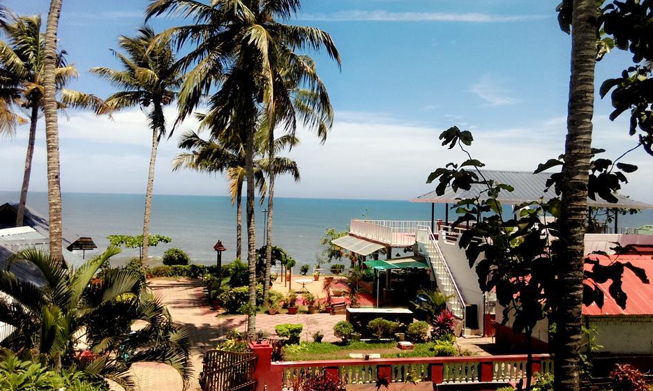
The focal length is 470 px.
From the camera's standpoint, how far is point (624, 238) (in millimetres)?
16522

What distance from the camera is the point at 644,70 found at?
4680mm

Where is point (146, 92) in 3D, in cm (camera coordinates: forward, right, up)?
(2314, -888, 509)

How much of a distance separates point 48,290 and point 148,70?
1666 cm

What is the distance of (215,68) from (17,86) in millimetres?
12939

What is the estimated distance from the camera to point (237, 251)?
94.5 feet

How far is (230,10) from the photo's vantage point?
13.6 m

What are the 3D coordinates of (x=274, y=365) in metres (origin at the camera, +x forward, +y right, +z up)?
(10.50, -1.16, -3.78)

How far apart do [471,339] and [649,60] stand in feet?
44.4

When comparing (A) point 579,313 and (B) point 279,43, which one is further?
(B) point 279,43

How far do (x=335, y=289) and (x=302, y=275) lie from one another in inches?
260

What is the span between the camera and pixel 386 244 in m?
23.2

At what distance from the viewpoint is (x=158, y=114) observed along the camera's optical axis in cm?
2324

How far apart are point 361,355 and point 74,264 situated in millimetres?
13623

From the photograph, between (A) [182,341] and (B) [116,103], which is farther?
(B) [116,103]

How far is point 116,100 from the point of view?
74.5ft

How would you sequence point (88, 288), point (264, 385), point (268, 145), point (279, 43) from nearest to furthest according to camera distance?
point (88, 288)
point (264, 385)
point (279, 43)
point (268, 145)

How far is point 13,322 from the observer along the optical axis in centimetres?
798

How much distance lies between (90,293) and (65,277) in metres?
0.53

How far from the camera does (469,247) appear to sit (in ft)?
13.5

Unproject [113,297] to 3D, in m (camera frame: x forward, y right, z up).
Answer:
(8.65, -3.92, -1.88)

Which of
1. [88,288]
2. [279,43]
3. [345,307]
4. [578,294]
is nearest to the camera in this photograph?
[578,294]
